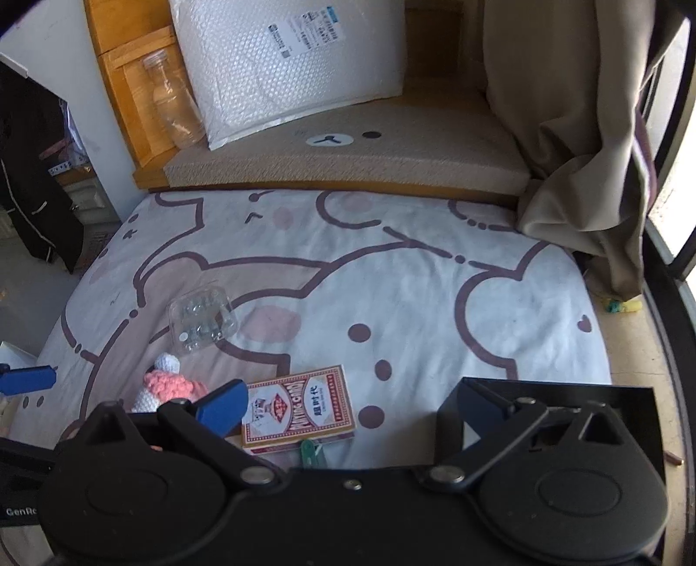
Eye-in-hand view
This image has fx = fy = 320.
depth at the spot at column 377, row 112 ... 48.6 cm
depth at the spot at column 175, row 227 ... 42.2 cm
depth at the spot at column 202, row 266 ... 36.5 cm
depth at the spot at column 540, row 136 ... 39.9 cm
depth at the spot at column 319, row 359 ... 28.6 cm
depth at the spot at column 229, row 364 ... 28.4 cm
